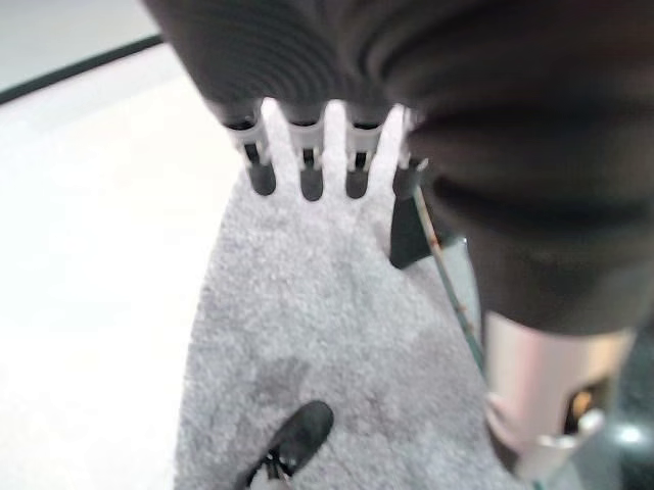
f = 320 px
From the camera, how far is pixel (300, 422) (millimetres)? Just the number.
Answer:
531
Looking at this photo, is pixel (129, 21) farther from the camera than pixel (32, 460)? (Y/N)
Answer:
Y.
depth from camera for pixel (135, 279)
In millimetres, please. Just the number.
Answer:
639
